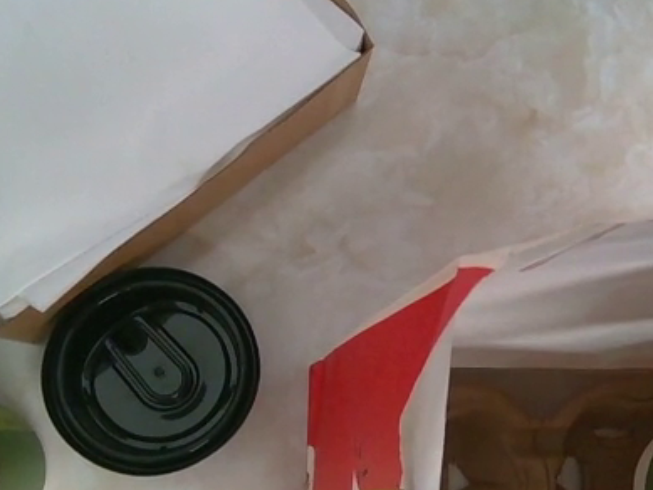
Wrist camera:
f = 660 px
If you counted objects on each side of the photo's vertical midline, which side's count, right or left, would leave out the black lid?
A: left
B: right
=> B: right
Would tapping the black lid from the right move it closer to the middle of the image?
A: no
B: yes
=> A: no
